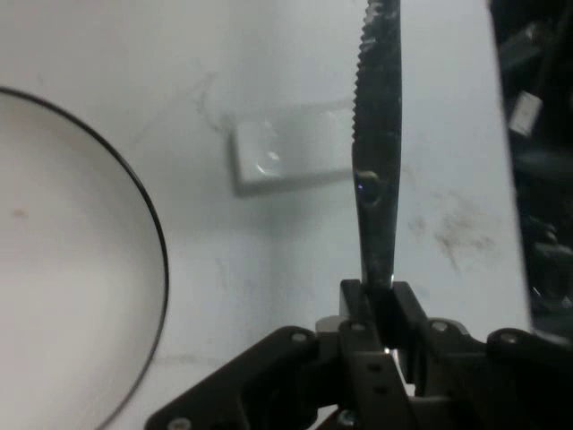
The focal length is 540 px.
Which one's further back, the serrated blade at <378, 135> or the small white plastic rest block at <284, 154>?
[A] the serrated blade
[B] the small white plastic rest block
Answer: [B] the small white plastic rest block
Which one's further back, the spot at <341, 327> or the spot at <81, 44>?
[A] the spot at <341, 327>
[B] the spot at <81, 44>
Answer: [B] the spot at <81, 44>
Which one's further back, the spot at <490, 280> or the spot at <400, 343>?
[A] the spot at <490, 280>
[B] the spot at <400, 343>
Answer: [A] the spot at <490, 280>
Which one's further back, the spot at <141, 166> or the spot at <474, 345>?
[A] the spot at <474, 345>
[B] the spot at <141, 166>
Answer: [B] the spot at <141, 166>
